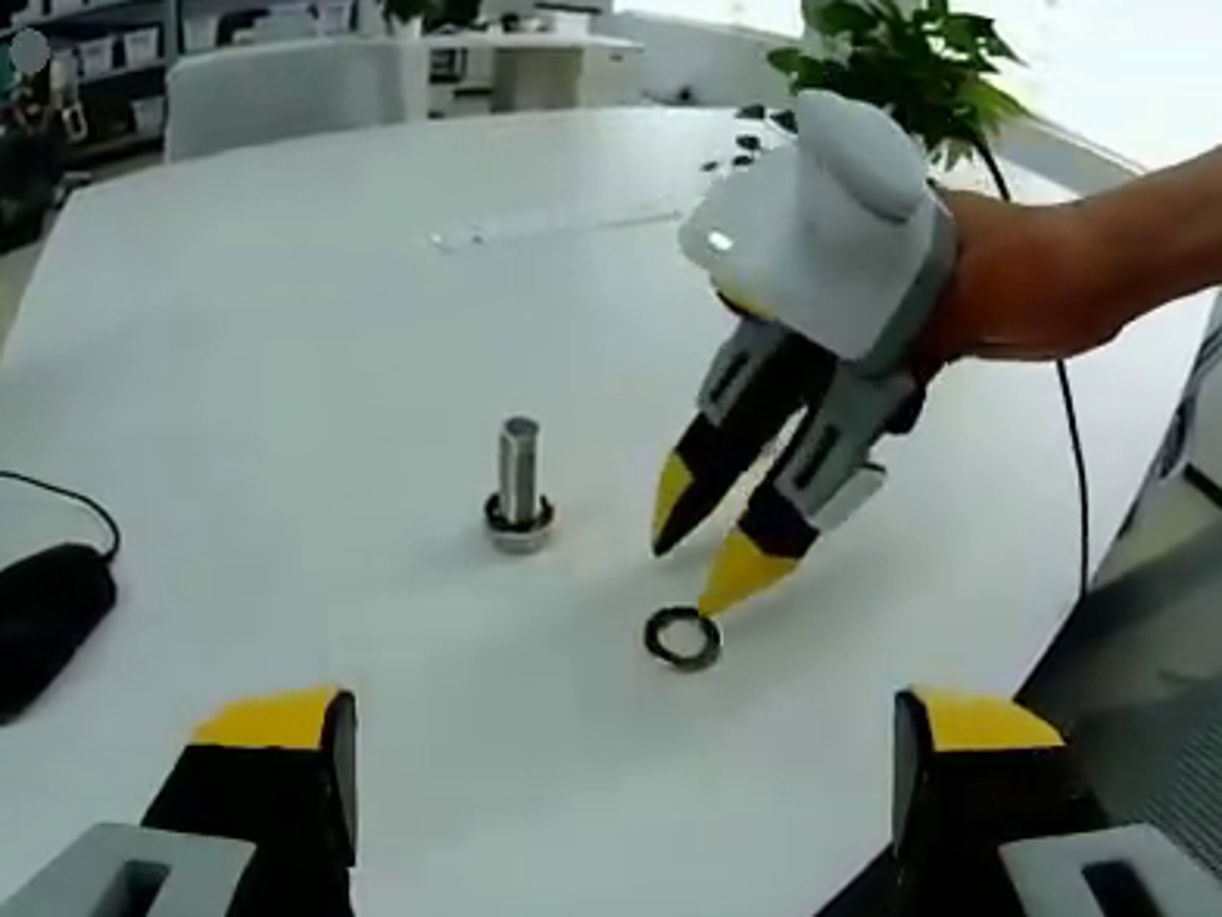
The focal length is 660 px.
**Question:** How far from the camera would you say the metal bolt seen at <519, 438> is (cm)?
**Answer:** I'd estimate 29.1 centimeters.

